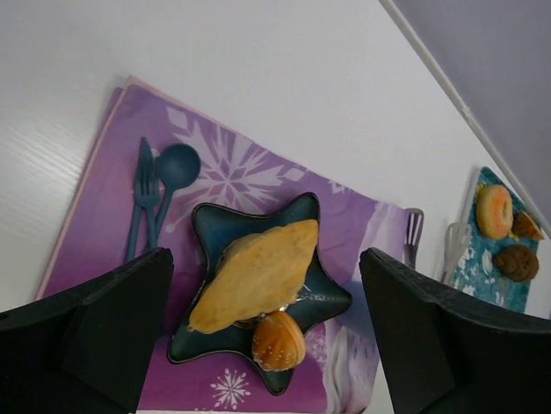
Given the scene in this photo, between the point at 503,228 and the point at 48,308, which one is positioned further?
the point at 503,228

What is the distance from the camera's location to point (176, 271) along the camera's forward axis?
13.39 inches

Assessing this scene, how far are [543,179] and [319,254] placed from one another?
0.583m

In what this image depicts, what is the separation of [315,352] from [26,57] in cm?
42.0

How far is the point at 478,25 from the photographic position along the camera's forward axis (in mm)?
501

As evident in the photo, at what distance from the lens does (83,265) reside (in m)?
0.299

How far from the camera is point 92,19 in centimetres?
31.1

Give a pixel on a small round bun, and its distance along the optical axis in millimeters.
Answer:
[279, 341], 314 millimeters

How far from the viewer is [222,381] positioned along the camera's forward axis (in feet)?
1.169

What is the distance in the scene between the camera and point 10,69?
0.280 meters

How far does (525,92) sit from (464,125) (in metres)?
0.098

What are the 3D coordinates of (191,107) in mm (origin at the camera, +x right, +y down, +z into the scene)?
(-86, -101, 353)

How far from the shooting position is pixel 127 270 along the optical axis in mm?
111

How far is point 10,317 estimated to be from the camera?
0.234 feet

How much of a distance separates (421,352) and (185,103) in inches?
12.81

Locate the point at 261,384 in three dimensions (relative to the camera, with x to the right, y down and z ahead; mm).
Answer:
(-16, 197, 376)

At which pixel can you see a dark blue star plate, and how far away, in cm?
(209,227), 33.1 cm

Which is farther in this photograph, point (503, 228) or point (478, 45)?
point (503, 228)

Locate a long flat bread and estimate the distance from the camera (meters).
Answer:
(256,272), 0.330 meters

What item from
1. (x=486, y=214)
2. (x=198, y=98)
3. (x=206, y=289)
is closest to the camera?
(x=206, y=289)
